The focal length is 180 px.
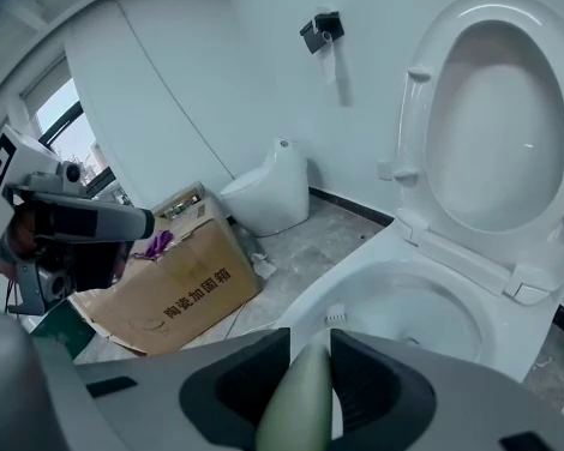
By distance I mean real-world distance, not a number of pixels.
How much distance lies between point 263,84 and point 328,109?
96.2 cm

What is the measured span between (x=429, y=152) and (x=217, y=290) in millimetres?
908

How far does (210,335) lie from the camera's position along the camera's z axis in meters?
0.81

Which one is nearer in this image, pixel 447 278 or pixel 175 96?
pixel 447 278

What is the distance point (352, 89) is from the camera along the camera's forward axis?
712mm

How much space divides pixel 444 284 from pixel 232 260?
0.78 metres

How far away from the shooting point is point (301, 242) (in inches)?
46.80

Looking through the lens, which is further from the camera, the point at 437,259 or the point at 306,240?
the point at 306,240

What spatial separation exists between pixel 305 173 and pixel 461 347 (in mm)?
1212

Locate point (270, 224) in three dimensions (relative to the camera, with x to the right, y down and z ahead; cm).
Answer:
(-8.6, -0.5, 135.7)

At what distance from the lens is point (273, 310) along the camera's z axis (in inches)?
32.16

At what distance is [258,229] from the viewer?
1.40 m

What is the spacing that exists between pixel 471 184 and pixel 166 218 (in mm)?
1458

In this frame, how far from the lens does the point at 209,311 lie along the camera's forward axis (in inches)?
32.39

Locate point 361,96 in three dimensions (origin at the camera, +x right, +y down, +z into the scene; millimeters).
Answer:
(338, -599, 688)

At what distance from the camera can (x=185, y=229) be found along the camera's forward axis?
762 millimetres

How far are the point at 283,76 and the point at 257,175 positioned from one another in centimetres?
78.1

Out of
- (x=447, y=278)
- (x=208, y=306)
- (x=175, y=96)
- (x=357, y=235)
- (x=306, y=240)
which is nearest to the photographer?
(x=447, y=278)

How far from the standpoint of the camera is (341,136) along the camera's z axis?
96.2 centimetres

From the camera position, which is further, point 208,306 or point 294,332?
point 208,306

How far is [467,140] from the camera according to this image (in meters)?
0.20

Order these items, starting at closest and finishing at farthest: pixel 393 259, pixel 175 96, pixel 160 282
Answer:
pixel 393 259, pixel 160 282, pixel 175 96

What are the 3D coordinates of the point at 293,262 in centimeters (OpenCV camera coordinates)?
(6.5, 21.7, 105.8)
